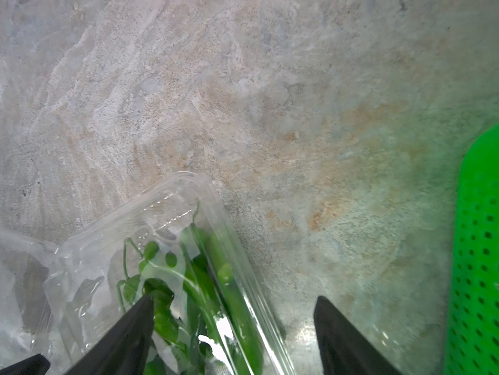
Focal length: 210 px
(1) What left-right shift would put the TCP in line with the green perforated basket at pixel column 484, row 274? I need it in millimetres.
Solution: Right: 129 mm.
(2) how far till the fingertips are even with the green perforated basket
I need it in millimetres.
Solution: 19 mm.
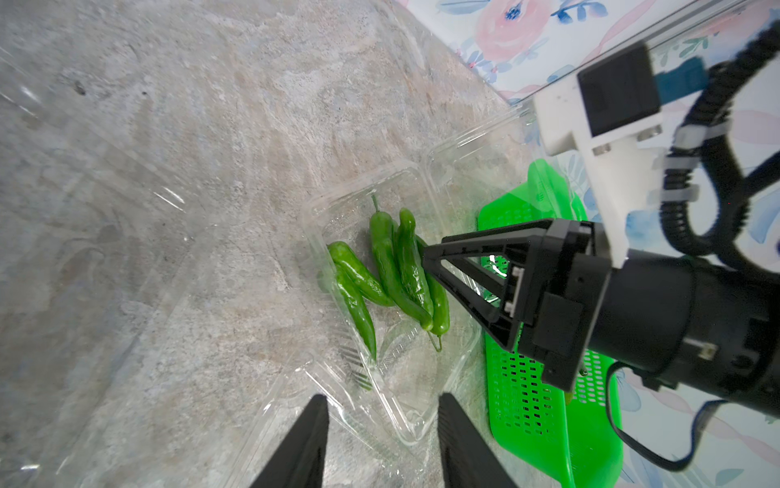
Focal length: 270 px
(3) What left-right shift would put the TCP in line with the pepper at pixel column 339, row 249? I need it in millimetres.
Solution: Left: 34 mm.
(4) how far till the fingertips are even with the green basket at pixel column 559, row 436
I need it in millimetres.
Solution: 95 mm.
